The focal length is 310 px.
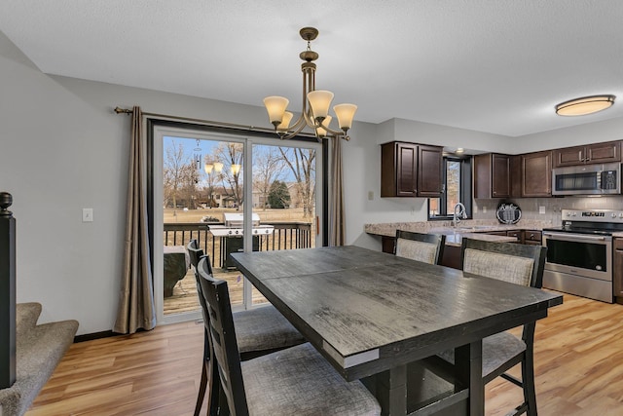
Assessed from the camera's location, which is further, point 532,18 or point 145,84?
point 145,84

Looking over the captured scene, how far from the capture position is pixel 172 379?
2172mm

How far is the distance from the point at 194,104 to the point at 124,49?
3.21ft

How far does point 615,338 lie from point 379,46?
3.29 metres

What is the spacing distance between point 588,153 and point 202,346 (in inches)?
210

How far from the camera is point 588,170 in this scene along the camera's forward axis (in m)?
4.24

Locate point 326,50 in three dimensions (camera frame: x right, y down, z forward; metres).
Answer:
(0.11, -1.16, 2.29)

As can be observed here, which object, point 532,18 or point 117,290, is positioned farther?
point 117,290

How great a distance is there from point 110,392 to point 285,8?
2.63 m

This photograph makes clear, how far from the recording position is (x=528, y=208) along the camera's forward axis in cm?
527

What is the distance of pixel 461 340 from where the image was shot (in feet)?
3.45

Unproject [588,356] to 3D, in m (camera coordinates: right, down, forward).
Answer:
(2.21, 1.18, 2.49)

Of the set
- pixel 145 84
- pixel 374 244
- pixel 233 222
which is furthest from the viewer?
pixel 374 244

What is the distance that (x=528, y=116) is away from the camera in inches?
156

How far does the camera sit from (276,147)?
3758 mm

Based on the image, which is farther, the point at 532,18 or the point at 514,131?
the point at 514,131

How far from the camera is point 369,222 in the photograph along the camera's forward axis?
167 inches

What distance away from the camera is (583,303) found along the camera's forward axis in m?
3.78

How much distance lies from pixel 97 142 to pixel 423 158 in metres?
3.77

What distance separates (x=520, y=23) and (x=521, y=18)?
2.8 inches

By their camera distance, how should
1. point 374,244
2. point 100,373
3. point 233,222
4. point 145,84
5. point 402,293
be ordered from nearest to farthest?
point 402,293
point 100,373
point 145,84
point 233,222
point 374,244

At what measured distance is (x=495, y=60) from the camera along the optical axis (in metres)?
2.45

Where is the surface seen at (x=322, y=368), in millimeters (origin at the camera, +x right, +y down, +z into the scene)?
(44, 632, 1226)
